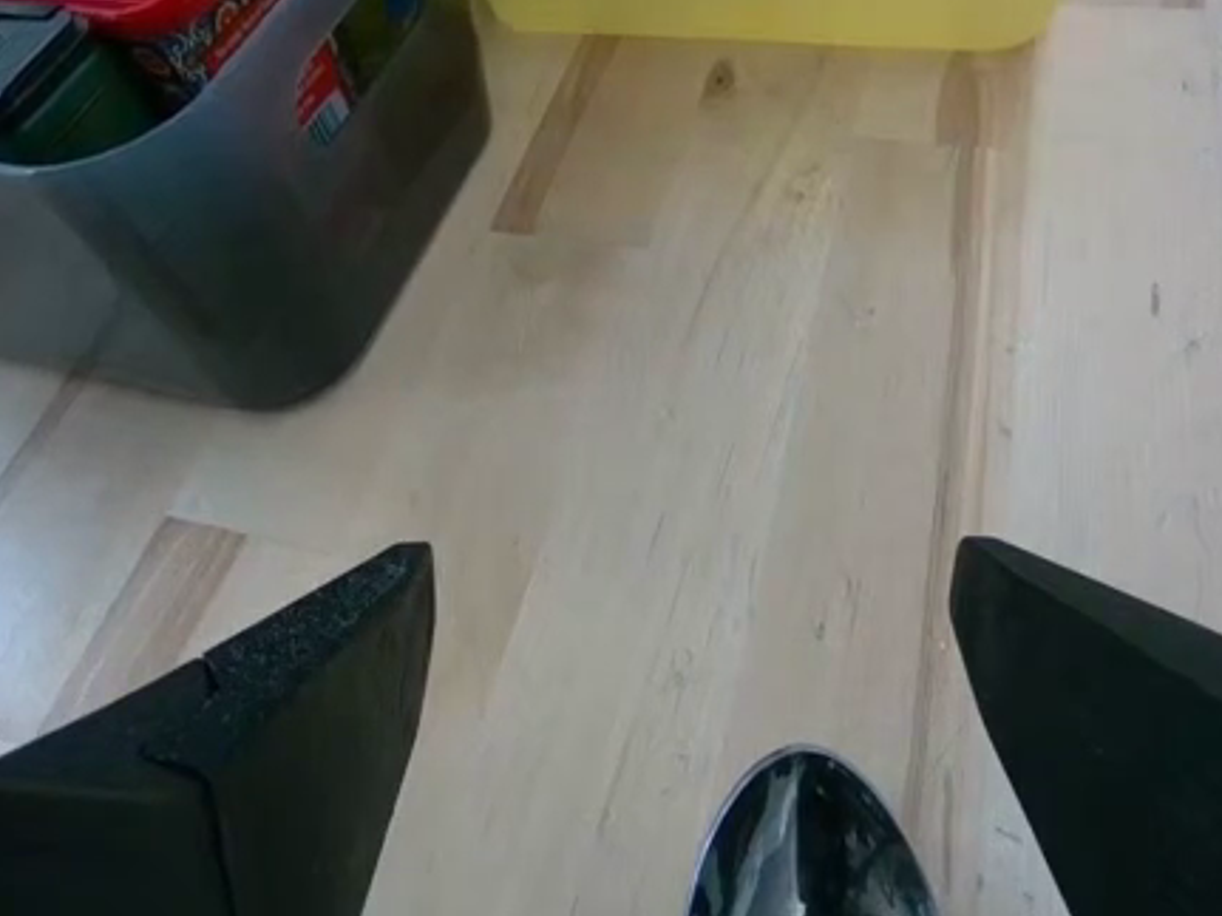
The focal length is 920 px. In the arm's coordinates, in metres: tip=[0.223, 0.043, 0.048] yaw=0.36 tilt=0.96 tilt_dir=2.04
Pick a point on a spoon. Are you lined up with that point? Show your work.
Spoon: at (800, 849)
Spot straight below the gripper: (724, 731)
Error right in the picture ≈ 0.011 m
Error up in the picture ≈ -0.023 m
Picture right, in the arm's axes = (cos(yaw), sin(yaw)) = (cos(0.36), sin(0.36)) = (0.936, 0.352)
Picture up, in the arm's axes = (-sin(yaw), cos(yaw)) = (-0.352, 0.936)
Move = error right · picture right + error up · picture up = 0.011 · (0.936, 0.352) + (-0.023) · (-0.352, 0.936) = (0.018, -0.018) m
New position = tip + move = (0.223, 0.043) + (0.018, -0.018) = (0.241, 0.025) m
Distance to move = √(0.018² + (-0.018)²) = 0.025 m
Lined up (within 0.02 m)? 0.025 ≥ 0.02, so no
